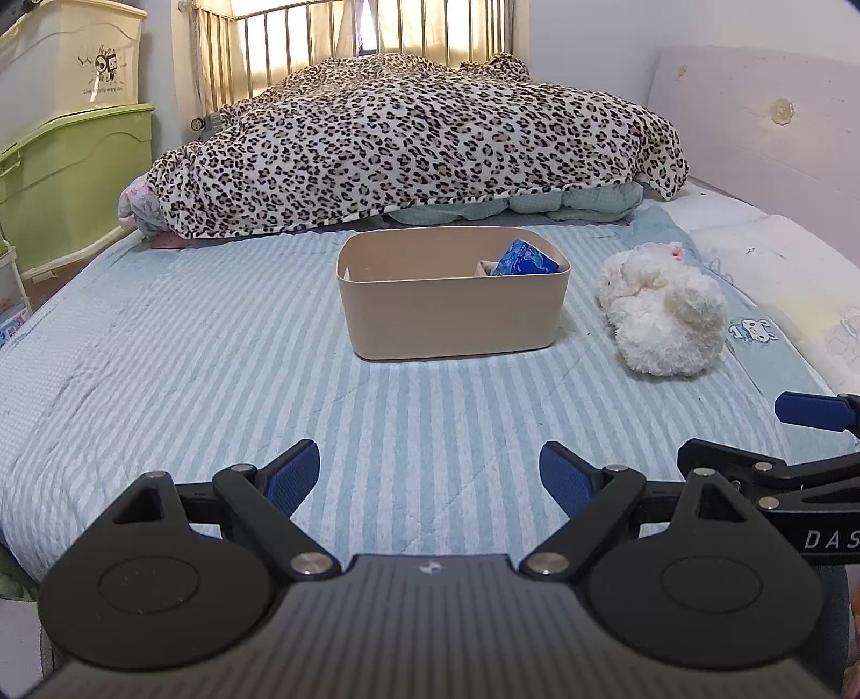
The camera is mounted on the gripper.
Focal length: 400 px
**After the wrist spins the camera half a turn around its viewing axis, where would the packet at pixel <524, 259> be relative to the plush toy: right or left?
[A] left
[B] right**
B

**Someone behind the camera has a finger on the packet at pixel <524, 259>. Should I tell them to slide it right or left to reach the plush toy?
[A] right
[B] left**
A

